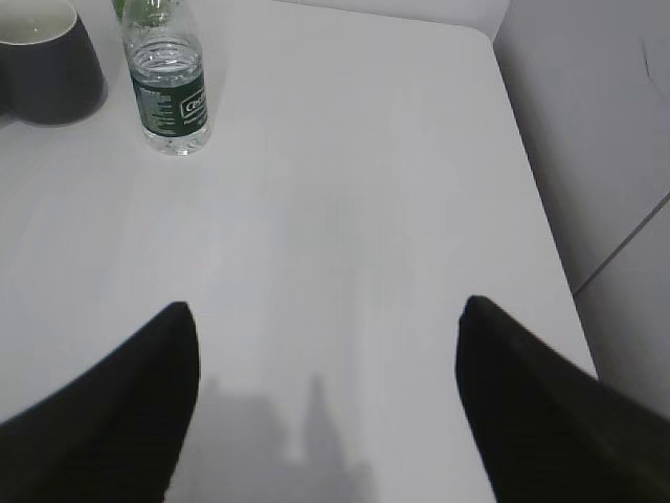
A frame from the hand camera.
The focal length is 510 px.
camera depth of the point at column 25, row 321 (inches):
14.1
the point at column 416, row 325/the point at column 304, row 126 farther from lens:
point at column 304, row 126
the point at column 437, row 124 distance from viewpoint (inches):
21.9
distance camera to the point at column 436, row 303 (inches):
16.0
